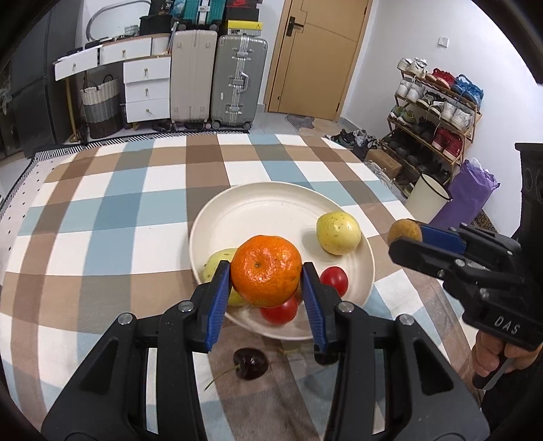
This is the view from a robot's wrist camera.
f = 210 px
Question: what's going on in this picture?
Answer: a black gripper is holding an orange fruit over a plate of fruit on a checked tablecloth, with suitcases, drawers and a shoe rack in the background.

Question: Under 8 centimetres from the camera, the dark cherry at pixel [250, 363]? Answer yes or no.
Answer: No.

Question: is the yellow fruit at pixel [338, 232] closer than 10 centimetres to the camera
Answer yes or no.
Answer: No.

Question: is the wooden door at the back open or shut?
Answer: shut

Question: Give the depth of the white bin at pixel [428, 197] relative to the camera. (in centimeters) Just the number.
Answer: 101.1

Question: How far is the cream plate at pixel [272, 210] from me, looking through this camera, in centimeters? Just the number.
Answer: 29.7

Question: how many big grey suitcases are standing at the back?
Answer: two

